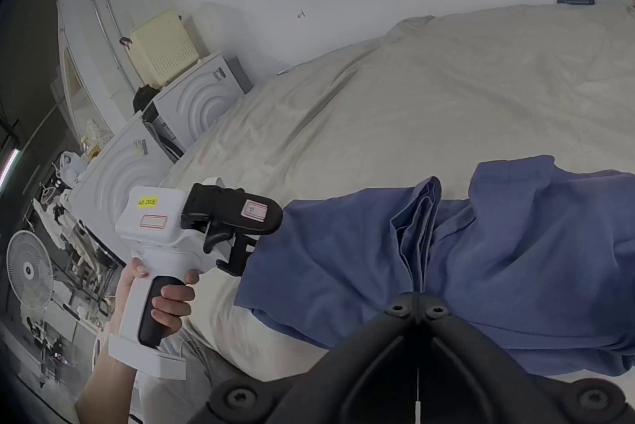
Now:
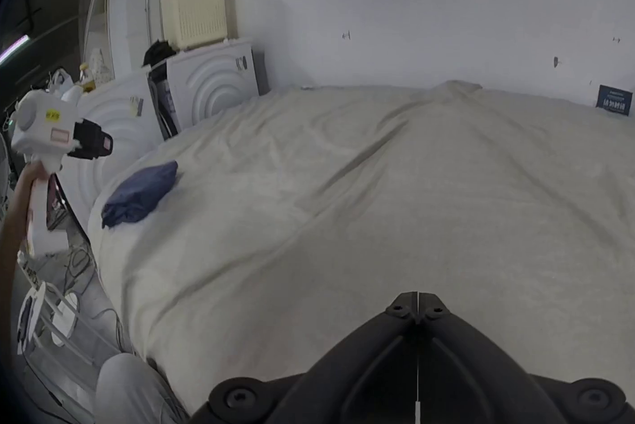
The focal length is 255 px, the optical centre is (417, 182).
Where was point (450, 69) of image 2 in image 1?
[402, 11]
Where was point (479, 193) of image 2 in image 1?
[403, 107]
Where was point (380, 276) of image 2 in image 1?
[317, 191]
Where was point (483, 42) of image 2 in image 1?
out of view
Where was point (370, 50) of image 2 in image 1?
[325, 19]
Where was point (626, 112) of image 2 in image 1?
[590, 2]
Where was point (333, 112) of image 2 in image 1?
[300, 84]
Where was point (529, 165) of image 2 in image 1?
[458, 71]
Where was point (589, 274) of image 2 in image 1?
[499, 149]
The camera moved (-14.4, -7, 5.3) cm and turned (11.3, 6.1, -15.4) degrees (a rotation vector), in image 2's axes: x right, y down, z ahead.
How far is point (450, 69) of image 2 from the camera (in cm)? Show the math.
Same point in image 1: (402, 11)
Lens distortion: too large to triangulate
Depth by eye: about 106.1 cm
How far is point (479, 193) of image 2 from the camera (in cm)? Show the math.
Same point in image 1: (403, 107)
Lens distortion: small
With the camera's turn undone = (403, 107) rotated by (-11.3, -6.1, 15.4) degrees = (390, 154)
Parallax in x = 390 - 479 = -89 px
Pixels from centre = 390 - 417 = -27 px
Depth = (focal length * move right - pixels from centre * move ahead) / parallax = (255 * (-14.4) - (-27) * 5.3) / (-89) = (-3672 - (-143.1)) / (-89) = -3528.9 / (-89) = 39.7 cm
